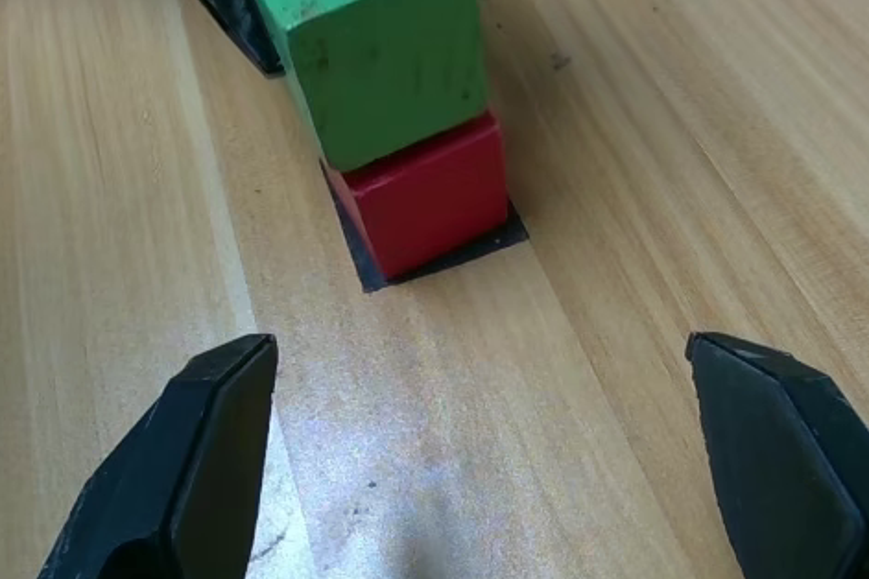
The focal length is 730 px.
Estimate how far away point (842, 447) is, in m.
0.086
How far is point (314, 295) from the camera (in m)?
0.205
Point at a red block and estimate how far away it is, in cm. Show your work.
Pixel: (430, 198)
Edge pixels: (355, 223), (504, 174)
Span in pixels = sqrt((504 - 355)^2 + (223 - 174)^2) = 157 px
Actual span ≈ 4.1 cm
Depth = focal length * actual span / span in pixels = 730 * 4.1 / 157 = 19.1 cm
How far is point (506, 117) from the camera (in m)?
0.226
